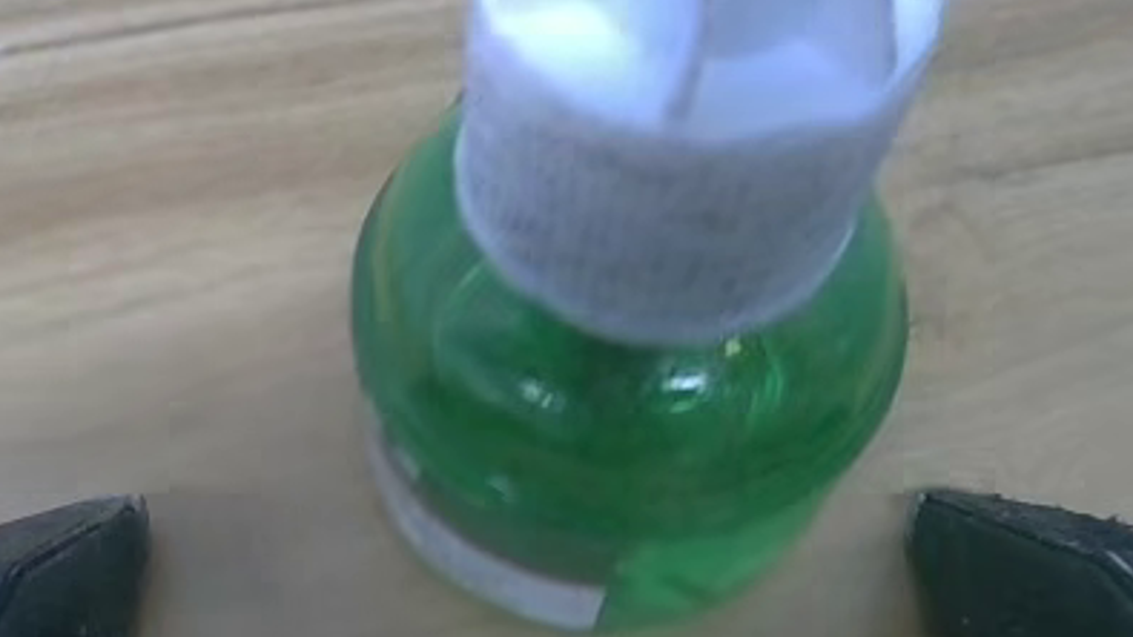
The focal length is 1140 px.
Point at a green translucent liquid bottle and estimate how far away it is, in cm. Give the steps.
Position in the image: (595, 483)
Edge pixels: (353, 337), (864, 445)
Apparent size = sqrt((864 - 353)**2 + (445 - 337)**2) = 522 px
True size ~ 3.9 cm
Distance = focal length * true size / apparent size = 1140 * 3.9 / 522 = 8.5 cm
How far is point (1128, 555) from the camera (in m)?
0.075
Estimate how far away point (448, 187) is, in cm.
7.6
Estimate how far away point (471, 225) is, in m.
0.068
